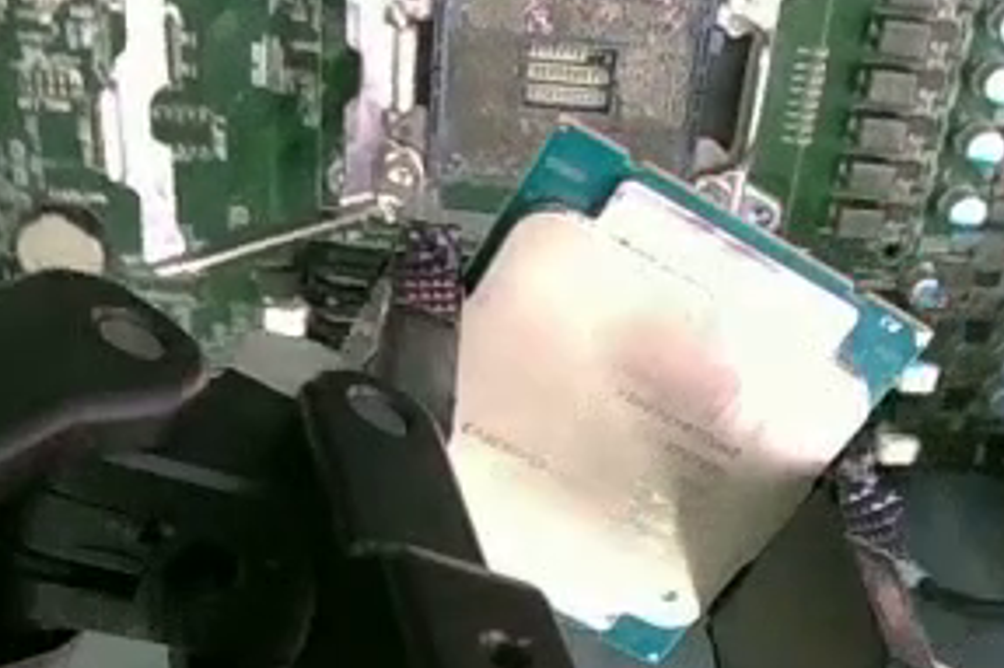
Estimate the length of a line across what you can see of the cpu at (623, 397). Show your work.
Real span ≈ 4.3 cm
Edge pixels: (463, 301), (799, 503)
Apparent span = √((799 − 463)² + (503 − 301)²) = 392 px
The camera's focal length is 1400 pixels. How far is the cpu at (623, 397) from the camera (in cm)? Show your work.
Distance from the camera = focal length × real span / apparent span = 1400 × 4.3 / 392 = 15.4 cm
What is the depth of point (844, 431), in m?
0.146
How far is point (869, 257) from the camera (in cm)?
32.2
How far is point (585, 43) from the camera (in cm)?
29.3
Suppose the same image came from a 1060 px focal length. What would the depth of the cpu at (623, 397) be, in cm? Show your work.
Distance from the camera = focal length × real span / apparent span = 1060 × 4.3 / 392 = 11.6 cm
